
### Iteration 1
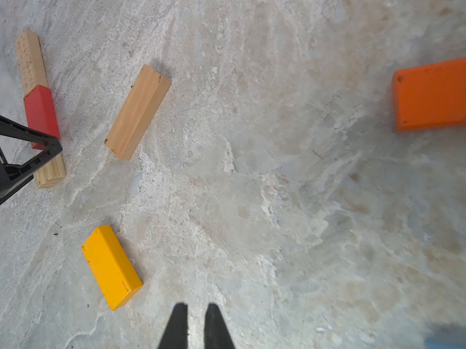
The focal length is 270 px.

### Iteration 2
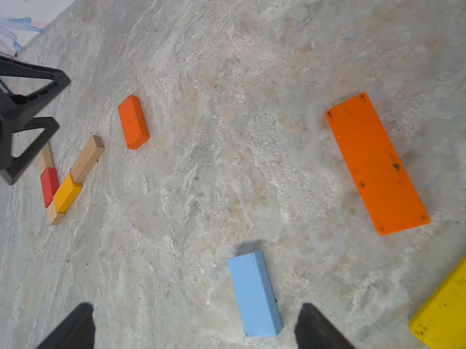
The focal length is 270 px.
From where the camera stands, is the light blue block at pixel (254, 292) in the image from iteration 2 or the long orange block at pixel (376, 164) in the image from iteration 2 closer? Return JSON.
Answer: {"value": "long orange block"}
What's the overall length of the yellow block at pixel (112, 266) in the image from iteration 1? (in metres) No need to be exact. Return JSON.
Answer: {"value_m": 0.06}
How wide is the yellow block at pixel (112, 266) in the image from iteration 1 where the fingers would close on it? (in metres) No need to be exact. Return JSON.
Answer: {"value_m": 0.03}
